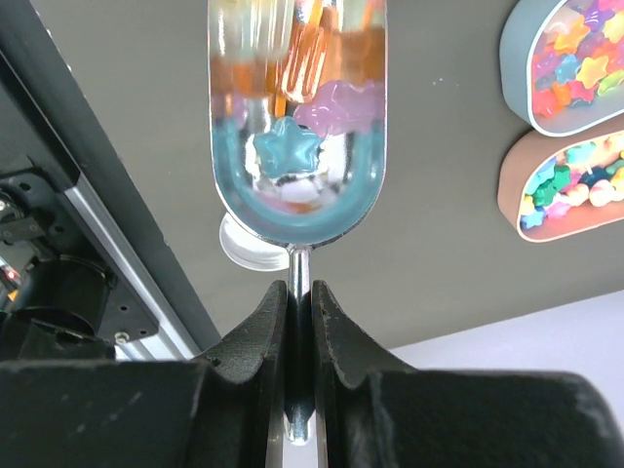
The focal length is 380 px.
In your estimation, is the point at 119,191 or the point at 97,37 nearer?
the point at 97,37

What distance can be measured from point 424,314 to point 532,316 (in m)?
0.173

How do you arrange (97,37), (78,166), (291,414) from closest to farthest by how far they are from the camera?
(291,414)
(97,37)
(78,166)

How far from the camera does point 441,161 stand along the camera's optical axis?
32.5 centimetres

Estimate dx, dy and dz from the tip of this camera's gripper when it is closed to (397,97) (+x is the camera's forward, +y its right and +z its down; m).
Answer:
(0.133, 0.067, -0.123)

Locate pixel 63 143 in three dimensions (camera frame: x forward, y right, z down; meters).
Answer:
(0.277, -0.182, -0.069)

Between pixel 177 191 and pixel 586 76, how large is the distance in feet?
1.036

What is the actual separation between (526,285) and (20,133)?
518mm

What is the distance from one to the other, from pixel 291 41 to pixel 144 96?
0.177 metres

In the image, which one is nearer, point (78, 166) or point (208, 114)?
point (208, 114)

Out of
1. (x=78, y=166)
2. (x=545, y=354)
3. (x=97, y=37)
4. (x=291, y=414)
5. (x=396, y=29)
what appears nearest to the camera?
(x=291, y=414)

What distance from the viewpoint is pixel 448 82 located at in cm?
28.1

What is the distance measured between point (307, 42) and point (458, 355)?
518 millimetres

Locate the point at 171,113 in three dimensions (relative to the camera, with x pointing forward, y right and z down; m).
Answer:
(0.263, -0.097, -0.086)

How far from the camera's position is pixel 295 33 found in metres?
0.114

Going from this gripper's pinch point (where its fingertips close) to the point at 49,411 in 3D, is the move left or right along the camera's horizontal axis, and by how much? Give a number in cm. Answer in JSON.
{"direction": "left", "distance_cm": 1.8}

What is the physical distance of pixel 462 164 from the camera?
0.330 meters

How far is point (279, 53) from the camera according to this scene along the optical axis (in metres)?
0.115

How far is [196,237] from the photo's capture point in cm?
33.4

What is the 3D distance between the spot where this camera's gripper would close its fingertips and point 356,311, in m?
0.301

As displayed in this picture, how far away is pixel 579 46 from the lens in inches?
10.30

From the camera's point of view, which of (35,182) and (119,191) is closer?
(35,182)

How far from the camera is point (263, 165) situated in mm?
125

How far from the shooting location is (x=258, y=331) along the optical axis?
9.6 centimetres

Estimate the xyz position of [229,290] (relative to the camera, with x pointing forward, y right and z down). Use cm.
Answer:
(38.2, -8.2, 5.3)

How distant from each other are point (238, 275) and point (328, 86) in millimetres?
275

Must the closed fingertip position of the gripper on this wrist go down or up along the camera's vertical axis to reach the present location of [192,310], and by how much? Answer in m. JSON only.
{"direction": "down", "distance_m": 0.058}
